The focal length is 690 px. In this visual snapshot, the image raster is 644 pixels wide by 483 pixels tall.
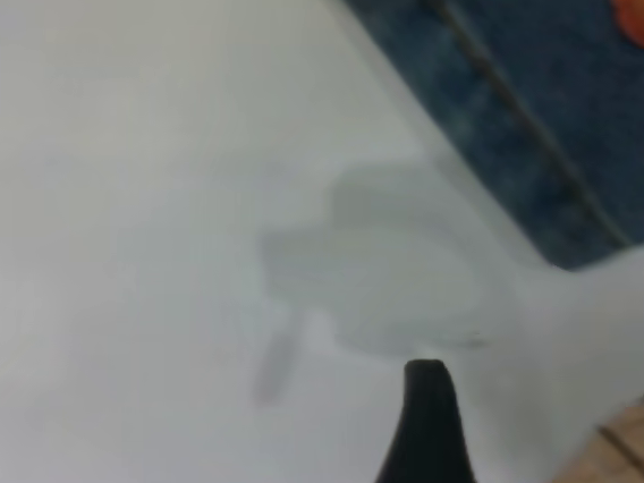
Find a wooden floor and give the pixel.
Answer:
(640, 458)

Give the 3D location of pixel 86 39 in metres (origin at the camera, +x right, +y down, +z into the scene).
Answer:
(-0.065, -0.057, 0.198)

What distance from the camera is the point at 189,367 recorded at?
0.737 feet

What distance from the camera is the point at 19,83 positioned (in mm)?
208

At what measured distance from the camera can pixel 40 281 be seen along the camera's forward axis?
0.229 metres

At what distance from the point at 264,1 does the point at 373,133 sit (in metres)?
0.044

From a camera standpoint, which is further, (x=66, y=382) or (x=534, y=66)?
(x=66, y=382)

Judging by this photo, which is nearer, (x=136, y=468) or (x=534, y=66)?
(x=534, y=66)

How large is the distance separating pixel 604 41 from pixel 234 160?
3.94 inches

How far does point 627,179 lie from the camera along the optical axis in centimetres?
16.8

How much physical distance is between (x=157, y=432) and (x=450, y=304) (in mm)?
112

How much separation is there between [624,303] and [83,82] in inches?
6.34

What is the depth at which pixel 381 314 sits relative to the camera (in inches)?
7.90

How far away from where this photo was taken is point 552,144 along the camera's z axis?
6.70 inches

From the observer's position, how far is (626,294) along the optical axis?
18.1 cm

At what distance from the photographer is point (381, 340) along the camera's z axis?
8.01 inches

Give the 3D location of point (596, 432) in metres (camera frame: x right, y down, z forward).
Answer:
(0.077, 0.054, 0.195)
